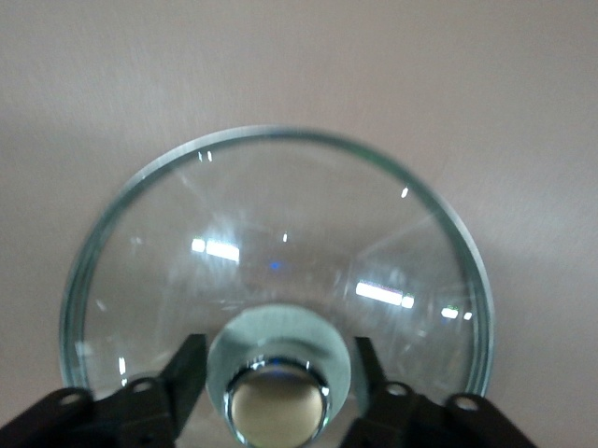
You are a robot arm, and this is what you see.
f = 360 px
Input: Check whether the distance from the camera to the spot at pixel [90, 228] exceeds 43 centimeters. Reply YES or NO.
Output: NO
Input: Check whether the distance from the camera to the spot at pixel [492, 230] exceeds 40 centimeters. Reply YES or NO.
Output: NO
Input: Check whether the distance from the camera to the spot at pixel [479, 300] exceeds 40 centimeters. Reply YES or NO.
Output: NO
